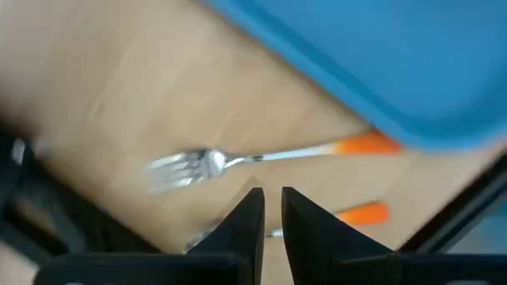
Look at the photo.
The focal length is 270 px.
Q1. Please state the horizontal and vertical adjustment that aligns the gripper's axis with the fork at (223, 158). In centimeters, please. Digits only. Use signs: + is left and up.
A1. [+2.7, -2.8]

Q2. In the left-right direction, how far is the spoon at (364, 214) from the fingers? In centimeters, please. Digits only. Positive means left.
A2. -9.6

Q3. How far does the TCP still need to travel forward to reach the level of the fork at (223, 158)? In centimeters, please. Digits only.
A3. 11.8

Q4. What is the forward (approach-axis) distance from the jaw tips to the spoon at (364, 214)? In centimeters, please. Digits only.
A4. 10.7

